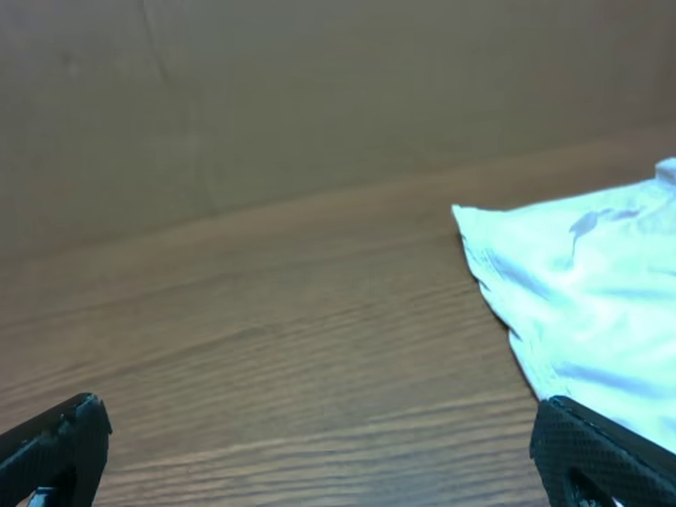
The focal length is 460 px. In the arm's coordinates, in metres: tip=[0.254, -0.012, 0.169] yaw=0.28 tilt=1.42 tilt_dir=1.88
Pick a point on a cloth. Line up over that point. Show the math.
Cloth: pixel (623, 272)
Where the gripper would land: below the picture
Gap right in the picture ~ 0.208 m
Gap up in the picture ~ 0.232 m
Picture right, in the arm's axes = (cos(yaw), sin(yaw)) = (cos(0.28), sin(0.28)) = (0.961, 0.276)
Picture up, in the arm's axes = (-sin(yaw), cos(yaw)) = (-0.276, 0.961)
Move = gap right * picture right + gap up * picture up = 0.208 * (0.961, 0.276) + 0.232 * (-0.276, 0.961) = (0.136, 0.280) m
Goal = tip + move = (0.254, -0.012) + (0.136, 0.280) = (0.390, 0.268) m
Distance to move = sqrt(0.136**2 + 0.280**2) = 0.311 m
Already lined up (within 0.02 m)? 0.311 >= 0.02, so no
